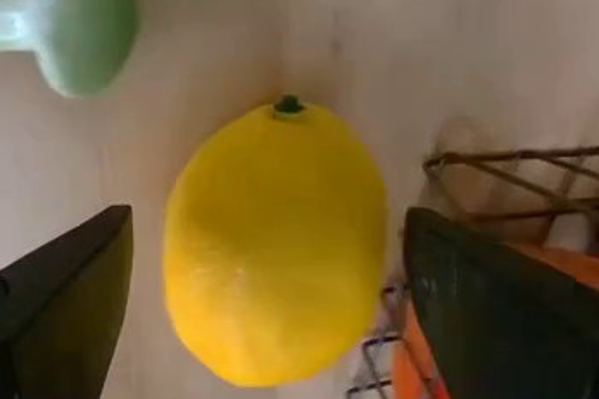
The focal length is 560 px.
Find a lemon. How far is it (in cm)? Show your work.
Position in the image: (273, 242)
Edge pixels: (274, 101), (274, 386)
Size in pixels = 386 - 101 = 285 px
Actual size ≈ 6.2 cm
Depth = focal length * actual size / size in pixels = 560 * 6.2 / 285 = 12.2 cm
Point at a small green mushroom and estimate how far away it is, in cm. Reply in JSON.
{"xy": [49, 12], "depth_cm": 10.1}
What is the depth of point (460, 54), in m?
0.153
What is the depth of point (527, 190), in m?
0.191
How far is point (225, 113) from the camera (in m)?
0.142
